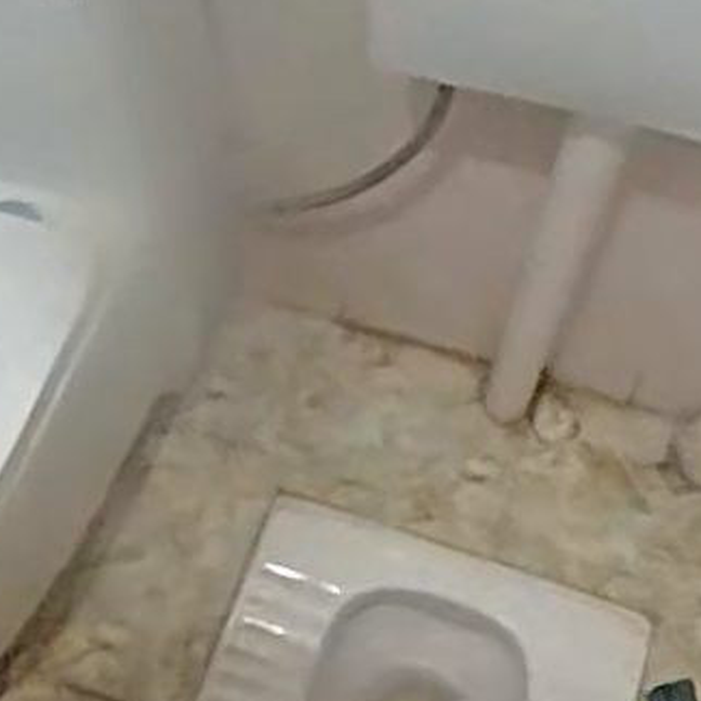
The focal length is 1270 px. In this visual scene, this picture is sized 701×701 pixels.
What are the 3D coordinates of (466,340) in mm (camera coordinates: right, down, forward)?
(124, -11, 1393)

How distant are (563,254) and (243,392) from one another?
371 millimetres

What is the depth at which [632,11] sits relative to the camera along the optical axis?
31.37 inches

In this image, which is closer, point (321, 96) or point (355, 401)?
point (321, 96)

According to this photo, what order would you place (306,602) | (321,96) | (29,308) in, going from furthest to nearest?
(306,602) > (321,96) > (29,308)

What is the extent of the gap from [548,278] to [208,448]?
40.1 centimetres

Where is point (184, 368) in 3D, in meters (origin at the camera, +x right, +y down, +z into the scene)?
(-0.183, 0.020, 1.394)

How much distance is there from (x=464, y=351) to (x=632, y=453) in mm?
206

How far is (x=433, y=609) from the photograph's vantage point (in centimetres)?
135.4

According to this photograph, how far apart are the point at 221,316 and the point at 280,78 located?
0.420 meters

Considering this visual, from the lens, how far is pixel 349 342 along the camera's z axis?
4.609 ft

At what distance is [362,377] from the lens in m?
1.402

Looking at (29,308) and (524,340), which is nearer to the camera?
(29,308)

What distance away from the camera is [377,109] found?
3.490ft

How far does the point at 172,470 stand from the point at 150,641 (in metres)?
0.184

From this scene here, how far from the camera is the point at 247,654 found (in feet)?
4.169

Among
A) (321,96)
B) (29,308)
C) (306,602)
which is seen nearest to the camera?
(29,308)

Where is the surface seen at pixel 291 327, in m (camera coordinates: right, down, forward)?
(-0.066, -0.025, 1.401)

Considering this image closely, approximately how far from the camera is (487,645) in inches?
52.54

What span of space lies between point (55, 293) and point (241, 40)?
9.72 inches

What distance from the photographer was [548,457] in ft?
4.514

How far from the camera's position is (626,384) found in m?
1.358
